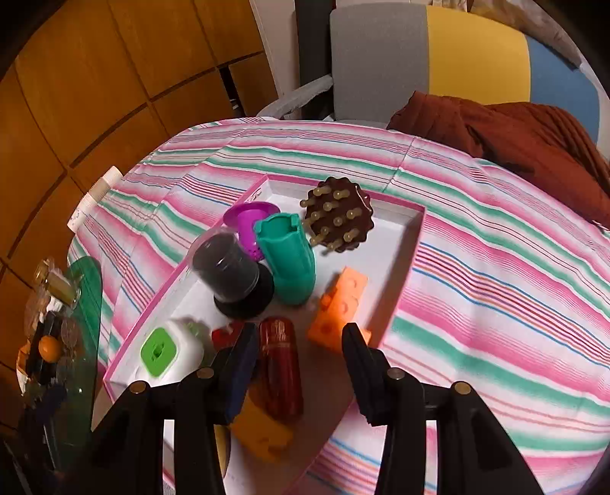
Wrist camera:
Operator: distance from camera to the brown spiky brush? Roughly is fine. Write unknown for anything that's not in the picture.
Robot: 7 inches
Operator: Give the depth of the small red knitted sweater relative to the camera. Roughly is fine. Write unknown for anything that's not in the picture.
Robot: unknown
Operator: Find an orange block and give the pixel. Write unknown for anything that's not in the picture.
Robot: (343, 301)
Operator: Pick the nearer of point (326, 218) and point (323, 317).
Robot: Point (323, 317)
Operator: Point to the teal holder. Write unknown for anything that's not in the picture.
Robot: (290, 263)
Operator: The white-green plug-in is it farther from camera than point (188, 199)? Write unknown for anything that's not in the picture.
Robot: Nope
